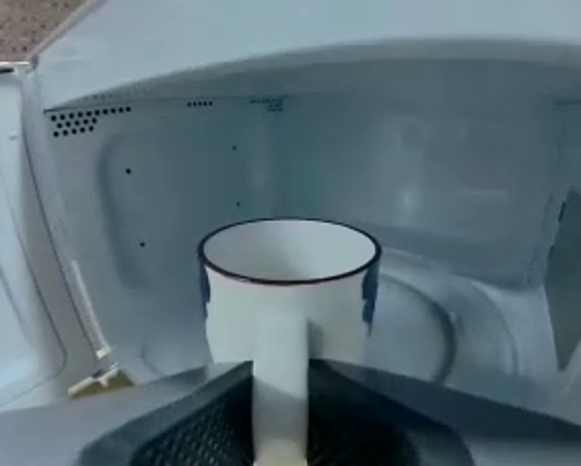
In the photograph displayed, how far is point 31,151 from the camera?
0.567 feet

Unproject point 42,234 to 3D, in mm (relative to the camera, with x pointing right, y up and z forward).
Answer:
(-176, -4, 188)

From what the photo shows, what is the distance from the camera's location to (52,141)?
17.5 cm

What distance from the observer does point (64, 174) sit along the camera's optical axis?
0.615 feet

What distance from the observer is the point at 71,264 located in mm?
209

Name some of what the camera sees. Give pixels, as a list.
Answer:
- white cup (287, 279)
- glass turntable (435, 333)

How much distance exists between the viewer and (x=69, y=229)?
198mm

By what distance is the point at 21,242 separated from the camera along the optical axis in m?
0.178

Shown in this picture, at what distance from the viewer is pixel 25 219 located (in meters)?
0.178

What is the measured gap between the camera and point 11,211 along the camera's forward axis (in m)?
0.169
